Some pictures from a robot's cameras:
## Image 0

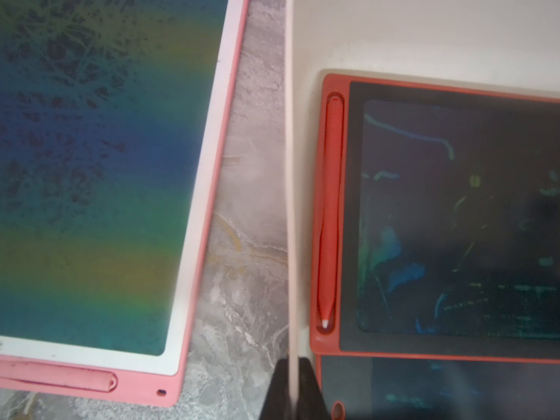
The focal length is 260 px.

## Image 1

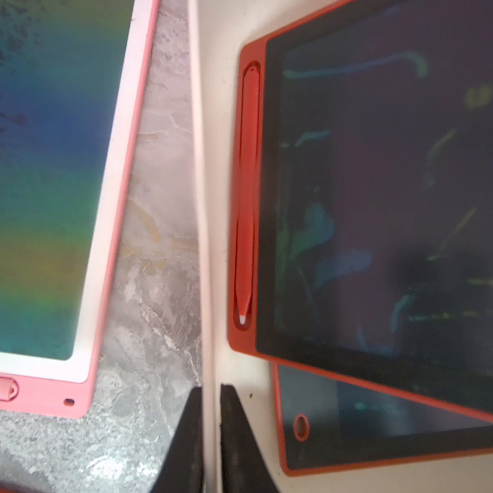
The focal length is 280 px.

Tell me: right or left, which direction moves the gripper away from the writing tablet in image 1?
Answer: left
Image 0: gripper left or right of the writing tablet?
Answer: left
